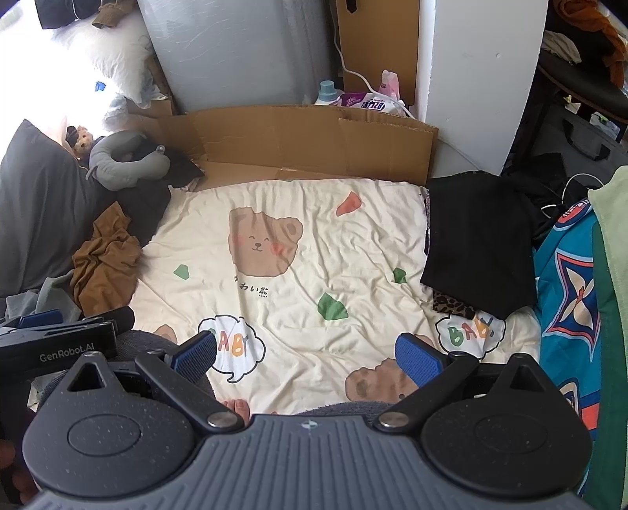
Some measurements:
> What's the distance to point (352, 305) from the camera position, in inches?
Roughly 23.9 inches
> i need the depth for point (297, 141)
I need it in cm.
Roughly 78.5 centimetres
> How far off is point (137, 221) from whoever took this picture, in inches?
Roughly 29.0 inches
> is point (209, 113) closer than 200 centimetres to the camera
Yes
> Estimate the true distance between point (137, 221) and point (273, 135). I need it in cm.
Roughly 47.0 centimetres
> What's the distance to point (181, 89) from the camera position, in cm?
Roughly 73.0 centimetres
